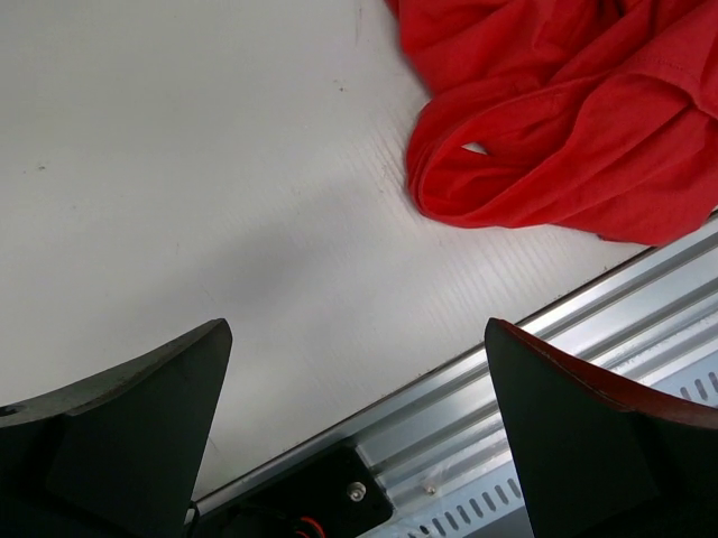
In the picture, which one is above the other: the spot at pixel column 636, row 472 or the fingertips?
In the picture, the fingertips are above the spot at pixel column 636, row 472.
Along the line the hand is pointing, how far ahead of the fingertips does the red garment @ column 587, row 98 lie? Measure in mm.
I'd say 155 millimetres.
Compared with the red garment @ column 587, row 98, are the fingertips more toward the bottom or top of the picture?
The fingertips are nearer the bottom of the picture than the red garment @ column 587, row 98.
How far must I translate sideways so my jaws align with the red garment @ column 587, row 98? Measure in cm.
Just about 13.0 centimetres right.
